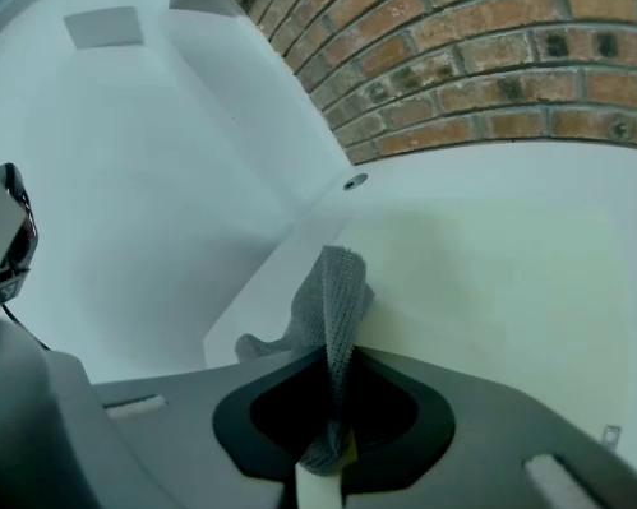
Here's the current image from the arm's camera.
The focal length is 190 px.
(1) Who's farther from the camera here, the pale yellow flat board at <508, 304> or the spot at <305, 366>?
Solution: The pale yellow flat board at <508, 304>.
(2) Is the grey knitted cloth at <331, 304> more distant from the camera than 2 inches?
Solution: Yep.
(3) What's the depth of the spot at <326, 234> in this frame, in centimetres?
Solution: 36.4 centimetres.
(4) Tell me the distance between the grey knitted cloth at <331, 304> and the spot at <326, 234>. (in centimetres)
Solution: 27.6 centimetres.
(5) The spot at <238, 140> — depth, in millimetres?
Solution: 389 millimetres.
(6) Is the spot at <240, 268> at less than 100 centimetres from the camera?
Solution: Yep.
